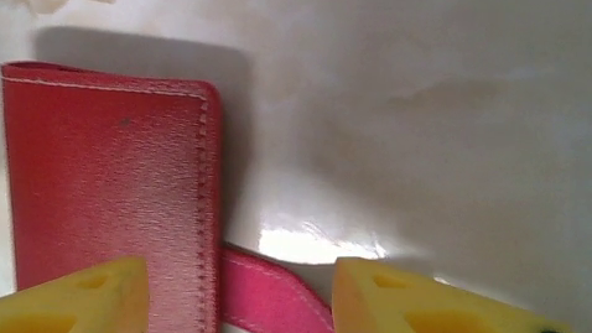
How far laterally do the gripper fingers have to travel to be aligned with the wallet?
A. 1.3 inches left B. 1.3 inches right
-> A.
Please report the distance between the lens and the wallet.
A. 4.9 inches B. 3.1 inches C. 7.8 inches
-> A.
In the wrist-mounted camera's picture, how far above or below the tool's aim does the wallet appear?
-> 0.2 inches up
